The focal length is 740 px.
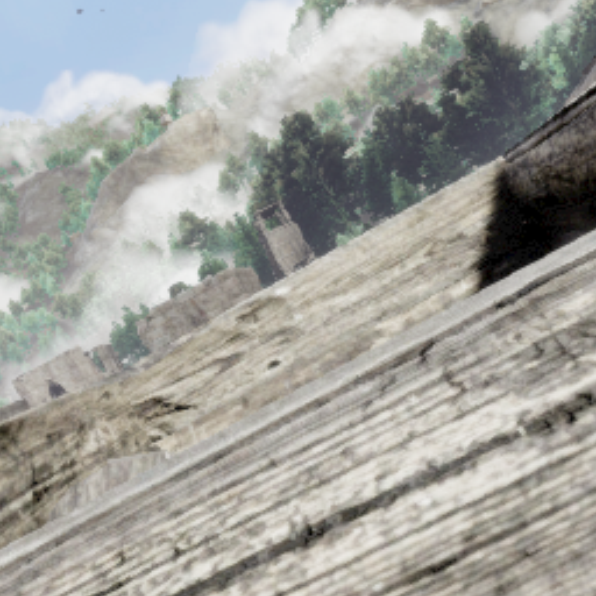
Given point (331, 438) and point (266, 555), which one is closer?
point (266, 555)

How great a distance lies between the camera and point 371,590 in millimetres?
750

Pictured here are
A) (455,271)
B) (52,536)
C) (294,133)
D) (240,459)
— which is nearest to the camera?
(240,459)

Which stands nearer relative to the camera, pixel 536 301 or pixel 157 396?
pixel 536 301

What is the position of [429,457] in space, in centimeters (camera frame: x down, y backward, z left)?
(19, -85, -16)

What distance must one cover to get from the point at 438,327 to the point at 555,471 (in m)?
0.32

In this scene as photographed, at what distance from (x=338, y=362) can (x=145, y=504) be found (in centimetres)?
248

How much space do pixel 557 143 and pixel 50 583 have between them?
2012 millimetres

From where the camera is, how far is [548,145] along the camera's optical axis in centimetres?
249

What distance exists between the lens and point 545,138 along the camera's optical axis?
2.53m

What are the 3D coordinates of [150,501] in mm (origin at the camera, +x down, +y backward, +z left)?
(278, -1044, 193)

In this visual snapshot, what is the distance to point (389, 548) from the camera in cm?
78

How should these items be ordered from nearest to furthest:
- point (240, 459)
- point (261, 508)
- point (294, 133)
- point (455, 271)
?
point (261, 508) < point (240, 459) < point (455, 271) < point (294, 133)

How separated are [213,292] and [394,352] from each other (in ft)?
105

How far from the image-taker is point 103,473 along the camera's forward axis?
1.21 meters

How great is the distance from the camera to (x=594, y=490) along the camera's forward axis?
70 cm

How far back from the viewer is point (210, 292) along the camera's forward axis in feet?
108

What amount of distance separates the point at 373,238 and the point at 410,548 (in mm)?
2778

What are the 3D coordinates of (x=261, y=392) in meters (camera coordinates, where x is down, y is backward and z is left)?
(0.45, -3.56, 0.15)

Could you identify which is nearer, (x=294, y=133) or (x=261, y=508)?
(x=261, y=508)

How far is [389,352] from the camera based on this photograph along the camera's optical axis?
103 cm

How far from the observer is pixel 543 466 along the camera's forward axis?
0.75 metres

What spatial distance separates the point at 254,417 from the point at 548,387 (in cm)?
43
